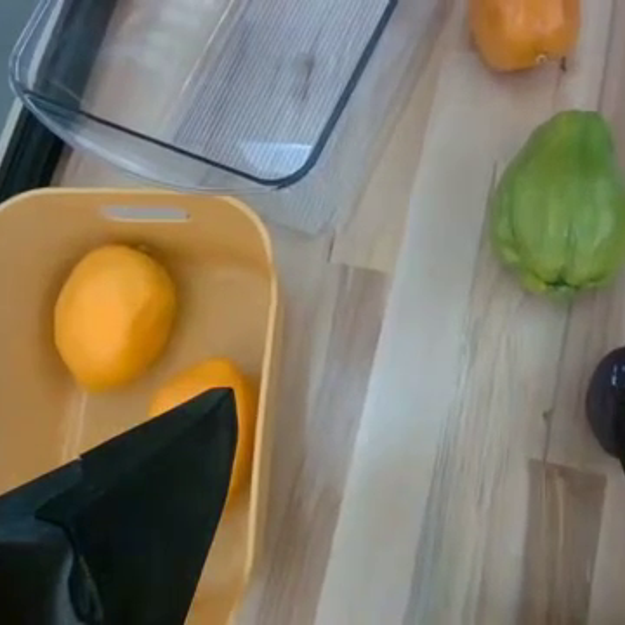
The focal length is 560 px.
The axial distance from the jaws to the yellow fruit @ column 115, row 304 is 16cm.
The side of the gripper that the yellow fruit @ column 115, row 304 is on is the left.
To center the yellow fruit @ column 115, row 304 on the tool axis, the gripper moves 14cm to the left and 3cm down.
